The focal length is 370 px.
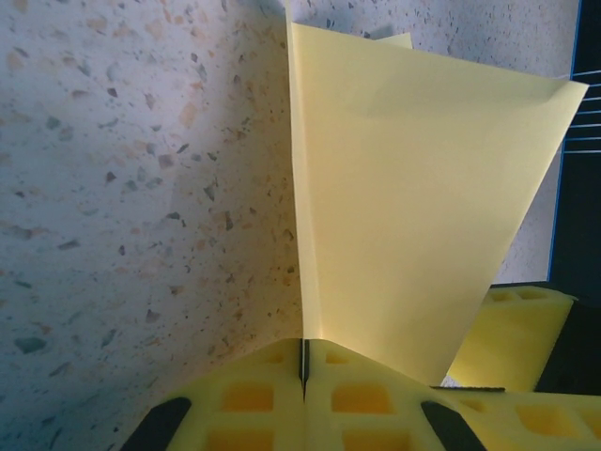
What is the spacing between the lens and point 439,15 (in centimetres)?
16.5

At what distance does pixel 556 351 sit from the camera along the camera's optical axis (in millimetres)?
140

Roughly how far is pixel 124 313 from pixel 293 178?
56mm

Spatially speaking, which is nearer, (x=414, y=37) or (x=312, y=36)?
(x=312, y=36)

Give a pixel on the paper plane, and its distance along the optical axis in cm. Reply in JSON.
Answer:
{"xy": [413, 208], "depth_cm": 11.2}

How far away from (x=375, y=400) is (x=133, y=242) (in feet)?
0.18

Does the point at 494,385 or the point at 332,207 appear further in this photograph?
the point at 494,385

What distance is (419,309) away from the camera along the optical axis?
0.12 meters

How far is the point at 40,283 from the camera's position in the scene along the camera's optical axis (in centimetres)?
6.2

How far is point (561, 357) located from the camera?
0.14 meters

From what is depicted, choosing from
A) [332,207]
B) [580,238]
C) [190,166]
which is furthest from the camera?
[580,238]

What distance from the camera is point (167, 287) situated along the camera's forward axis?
0.08 m

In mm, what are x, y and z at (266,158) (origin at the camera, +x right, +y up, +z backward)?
(-9, 18, -97)

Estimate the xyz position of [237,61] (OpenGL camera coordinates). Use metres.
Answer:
(-0.015, 0.039, -0.087)

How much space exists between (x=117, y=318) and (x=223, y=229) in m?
0.03

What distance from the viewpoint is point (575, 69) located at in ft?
1.74

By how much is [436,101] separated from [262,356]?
8.5cm

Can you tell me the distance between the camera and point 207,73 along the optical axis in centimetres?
8.1
